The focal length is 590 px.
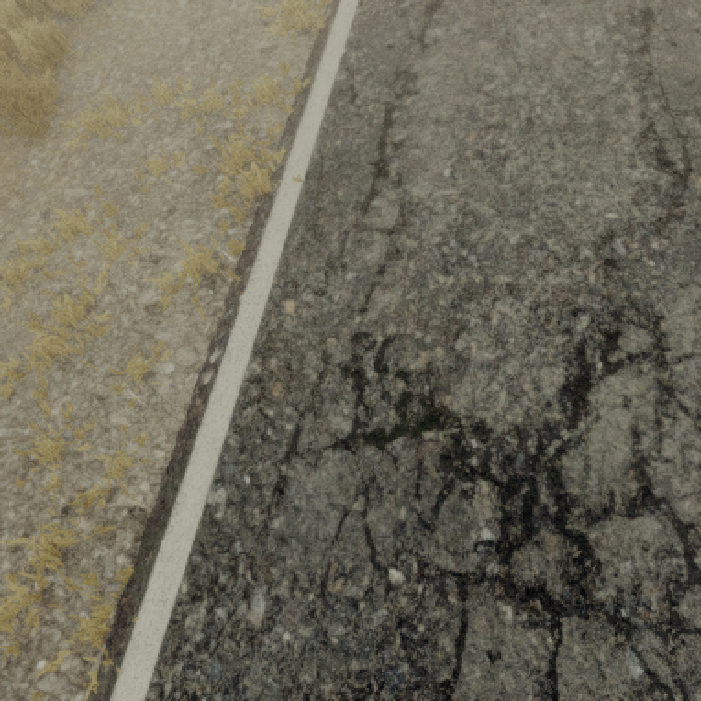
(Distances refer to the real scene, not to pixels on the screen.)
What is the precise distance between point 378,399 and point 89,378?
187 centimetres

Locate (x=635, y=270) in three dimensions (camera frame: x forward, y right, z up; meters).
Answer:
(3.00, 1.56, 0.44)

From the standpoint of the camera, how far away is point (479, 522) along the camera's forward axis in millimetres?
2727

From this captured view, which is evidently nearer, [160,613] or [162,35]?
[160,613]

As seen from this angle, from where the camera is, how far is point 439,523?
278cm

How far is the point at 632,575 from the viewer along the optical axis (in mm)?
2463

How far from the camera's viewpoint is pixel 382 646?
2644mm

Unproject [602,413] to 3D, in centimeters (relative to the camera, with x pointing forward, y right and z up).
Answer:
(276, 123, -30)

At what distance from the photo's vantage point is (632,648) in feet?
7.76

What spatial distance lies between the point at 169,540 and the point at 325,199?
2146mm

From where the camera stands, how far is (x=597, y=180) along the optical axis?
3.31m

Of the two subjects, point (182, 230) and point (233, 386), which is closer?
point (233, 386)

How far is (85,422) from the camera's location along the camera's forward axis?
3.72m

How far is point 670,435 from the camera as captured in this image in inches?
104

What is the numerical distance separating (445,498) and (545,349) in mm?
907

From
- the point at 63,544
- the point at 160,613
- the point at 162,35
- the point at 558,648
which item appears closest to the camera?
the point at 558,648

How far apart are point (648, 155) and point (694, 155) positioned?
0.27 m

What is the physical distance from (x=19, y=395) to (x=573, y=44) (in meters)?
4.31

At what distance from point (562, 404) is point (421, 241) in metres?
1.28

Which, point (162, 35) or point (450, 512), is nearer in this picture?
point (450, 512)

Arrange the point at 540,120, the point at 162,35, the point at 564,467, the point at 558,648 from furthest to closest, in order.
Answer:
the point at 162,35 → the point at 540,120 → the point at 564,467 → the point at 558,648

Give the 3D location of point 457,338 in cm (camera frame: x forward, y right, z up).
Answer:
(313, 59, 7)

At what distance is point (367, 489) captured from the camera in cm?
294
